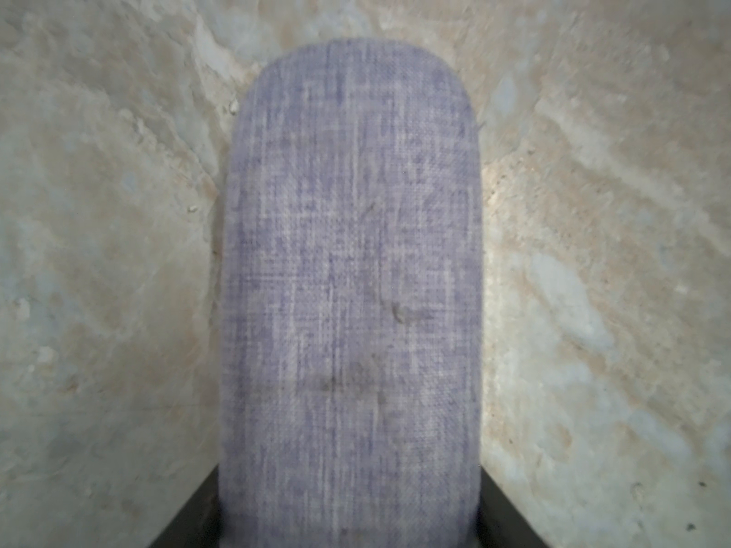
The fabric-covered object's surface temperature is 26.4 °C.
Looking at this photo, would you say the spot at (4, 157) is nearer to the camera than the spot at (352, 135)? Reply YES or NO.

NO

Depth reading at the spot at (66, 277)?

~3.7 inches

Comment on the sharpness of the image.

Slightly soft and blurry

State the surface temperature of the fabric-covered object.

The fabric-covered object's surface temperature is 26.4 °C.

does the eyeglass case seen at (351, 284) exceed 1 inch in distance from the camera
Reply YES or NO.

YES

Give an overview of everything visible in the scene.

A long, rounded, fabric-covered object in pale purple, resembling an eyeglass case, fills the middle of the view and has a few dark smudges on it. Dark gripper parts show on either side of it at the bottom edge. Behind it is a marbled surface in beige and grey tones.

Which is at less depth: the spot at (573, 326) or the spot at (351, 202)?

The spot at (351, 202)

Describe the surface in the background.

A beige and grey marbled, stone-like surface

